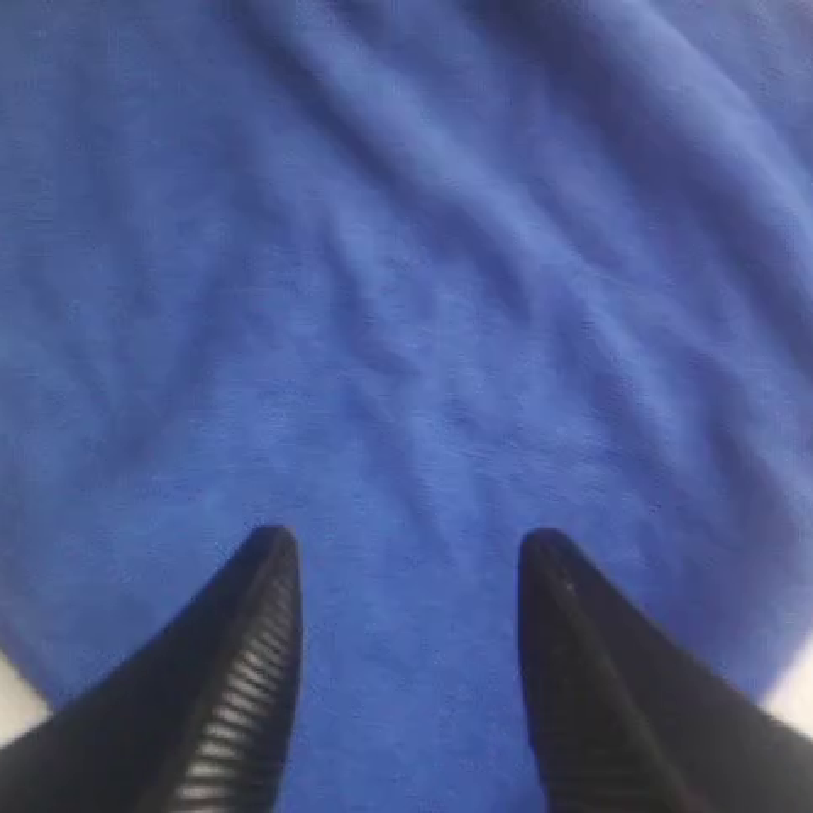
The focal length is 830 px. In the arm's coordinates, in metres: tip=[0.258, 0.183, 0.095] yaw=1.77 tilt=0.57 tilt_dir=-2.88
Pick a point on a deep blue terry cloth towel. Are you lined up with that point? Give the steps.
Deep blue terry cloth towel: at (417, 280)
Going straight down, the gripper lands at: (405, 576)
Gap right in the picture ≈ 0.002 m
Gap up in the picture ≈ 0.077 m
Picture right, in the arm's axes = (cos(yaw), sin(yaw)) = (cos(1.77), sin(1.77)) = (-0.198, 0.980)
Picture up, in the arm's axes = (-sin(yaw), cos(yaw)) = (-0.980, -0.198)
Move = gap right · picture right + gap up · picture up = 0.002 · (-0.198, 0.980) + 0.077 · (-0.980, -0.198) = (-0.076, -0.013) m
Target = tip + move = (0.258, 0.183) + (-0.076, -0.013) = (0.182, 0.170) m
Distance to move = √((-0.076)² + (-0.013)²) = 0.077 m
Lined up (within 0.02 m)? 0.077 ≥ 0.02, so no
